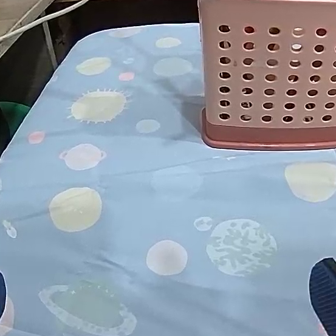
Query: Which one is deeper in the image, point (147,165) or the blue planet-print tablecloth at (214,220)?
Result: point (147,165)
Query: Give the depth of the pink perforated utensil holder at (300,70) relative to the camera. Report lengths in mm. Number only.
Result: 281
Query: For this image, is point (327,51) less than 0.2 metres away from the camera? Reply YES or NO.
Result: NO
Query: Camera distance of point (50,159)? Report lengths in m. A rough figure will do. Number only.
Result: 0.35
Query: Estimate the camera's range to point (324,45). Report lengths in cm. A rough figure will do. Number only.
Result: 26
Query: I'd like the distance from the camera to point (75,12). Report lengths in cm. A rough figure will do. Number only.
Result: 67
